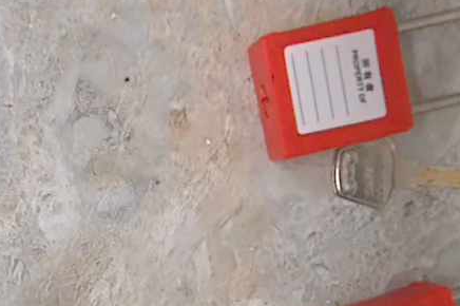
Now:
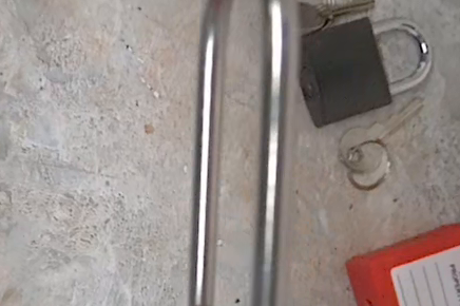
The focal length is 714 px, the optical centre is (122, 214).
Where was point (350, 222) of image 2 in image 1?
[258, 8]
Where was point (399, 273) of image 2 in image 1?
[293, 53]
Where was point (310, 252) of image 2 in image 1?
[211, 36]
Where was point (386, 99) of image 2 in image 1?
out of view
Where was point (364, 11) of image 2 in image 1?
out of view
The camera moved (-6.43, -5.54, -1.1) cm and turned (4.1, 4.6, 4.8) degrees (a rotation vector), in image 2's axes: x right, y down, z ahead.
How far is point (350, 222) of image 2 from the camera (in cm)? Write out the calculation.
Same point in image 1: (258, 8)
Lens distortion: small, but non-square pixels can throw off triangulation
Depth by eye ≈ 27.1 cm
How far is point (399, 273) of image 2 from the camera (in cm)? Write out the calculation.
Same point in image 1: (293, 53)
Lens distortion: small, but non-square pixels can throw off triangulation
Depth by eye ≈ 25.0 cm
